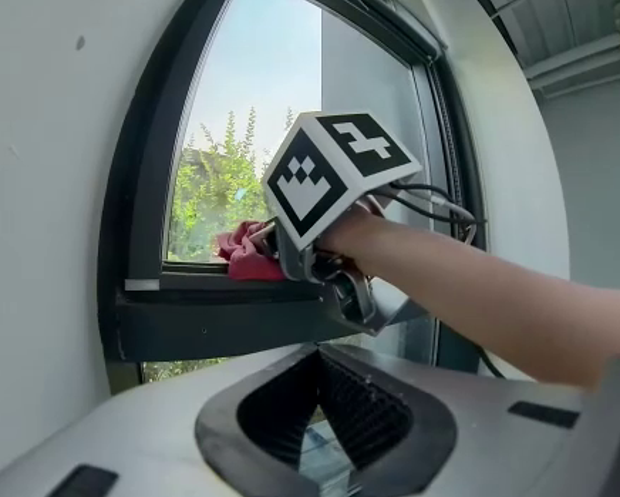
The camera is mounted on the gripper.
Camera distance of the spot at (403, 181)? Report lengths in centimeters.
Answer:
12.2 centimeters
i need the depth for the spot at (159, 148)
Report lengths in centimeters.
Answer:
17.4 centimeters
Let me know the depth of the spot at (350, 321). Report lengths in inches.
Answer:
6.9 inches
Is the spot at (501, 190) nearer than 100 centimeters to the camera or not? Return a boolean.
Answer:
True
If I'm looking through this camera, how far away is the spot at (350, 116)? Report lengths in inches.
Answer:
5.0 inches
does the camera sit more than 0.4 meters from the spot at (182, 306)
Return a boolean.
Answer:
False
